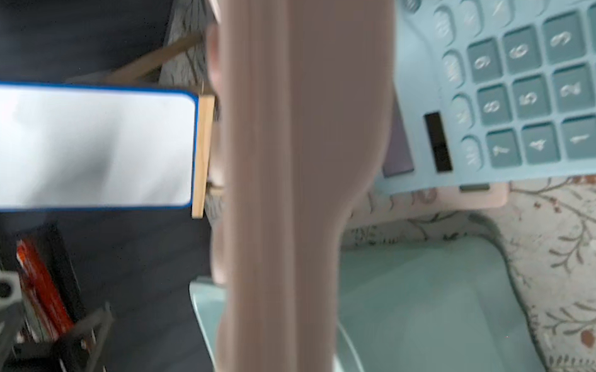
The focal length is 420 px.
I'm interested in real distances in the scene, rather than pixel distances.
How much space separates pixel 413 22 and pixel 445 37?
0.020m

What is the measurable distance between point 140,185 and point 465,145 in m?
0.395

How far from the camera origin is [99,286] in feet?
2.452

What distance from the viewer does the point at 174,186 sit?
51.7 centimetres

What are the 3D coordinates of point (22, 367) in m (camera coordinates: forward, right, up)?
(0.395, -0.259, -0.157)

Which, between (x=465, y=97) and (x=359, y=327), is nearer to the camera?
(x=359, y=327)

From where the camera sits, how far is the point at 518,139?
217 mm

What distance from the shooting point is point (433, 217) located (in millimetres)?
321

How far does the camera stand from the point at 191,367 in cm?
78.2

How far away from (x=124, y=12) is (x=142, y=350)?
0.537 m

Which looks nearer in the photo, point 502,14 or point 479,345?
point 502,14

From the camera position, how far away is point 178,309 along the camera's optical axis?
79.4 centimetres

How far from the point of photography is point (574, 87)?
0.194 m

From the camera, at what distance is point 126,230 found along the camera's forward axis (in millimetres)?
786

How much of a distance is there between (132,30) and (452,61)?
0.633 metres

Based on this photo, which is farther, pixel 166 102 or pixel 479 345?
pixel 166 102

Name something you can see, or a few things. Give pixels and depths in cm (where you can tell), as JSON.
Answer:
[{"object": "storage box", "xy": [452, 354], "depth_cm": 22.8}, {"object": "pink calculator", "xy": [282, 191]}]

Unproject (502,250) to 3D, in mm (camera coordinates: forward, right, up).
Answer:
(279, 131, -38)
